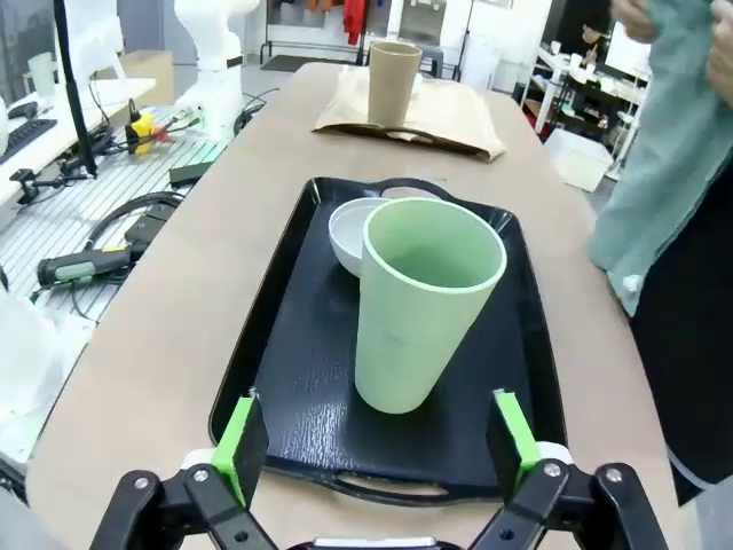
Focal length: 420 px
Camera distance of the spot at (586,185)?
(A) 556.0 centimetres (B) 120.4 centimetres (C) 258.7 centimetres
C
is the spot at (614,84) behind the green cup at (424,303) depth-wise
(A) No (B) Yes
B
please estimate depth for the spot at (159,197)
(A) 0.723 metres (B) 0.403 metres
A
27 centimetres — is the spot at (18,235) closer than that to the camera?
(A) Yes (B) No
B
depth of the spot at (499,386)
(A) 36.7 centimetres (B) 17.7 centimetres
A
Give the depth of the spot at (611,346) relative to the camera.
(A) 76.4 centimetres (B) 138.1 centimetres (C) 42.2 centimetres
C
